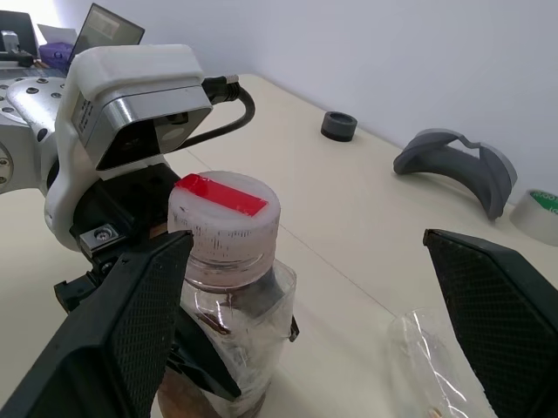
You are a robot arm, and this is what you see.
**Question:** what is distance of the spot at (x=323, y=263) to the camera
A) 36.9 cm B) 122.2 cm C) 20.3 cm D) 67.1 cm
**Answer:** A

**Question:** Tell me the distance from the viewpoint to the spot at (x=67, y=133).
A) 13.4 cm B) 20.5 cm C) 8.8 cm D) 31.4 cm
**Answer:** A

**Question:** Which one is closer to the lens, the spot at (x=113, y=225) or the spot at (x=88, y=61), in this image?
A) the spot at (x=113, y=225) B) the spot at (x=88, y=61)
**Answer:** B

**Question:** Calculate the distance from the spot at (x=308, y=406) to the spot at (x=67, y=133).
A) 46.6 cm B) 22.8 cm C) 95.1 cm D) 194.0 cm
**Answer:** B

**Question:** For the spot at (x=75, y=102) and the spot at (x=308, y=406), which is farther from the camera?
A) the spot at (x=75, y=102) B) the spot at (x=308, y=406)
**Answer:** B

**Question:** What distance is the spot at (x=126, y=219) from the camera at?
A) 14.3 cm B) 23.1 cm
**Answer:** A

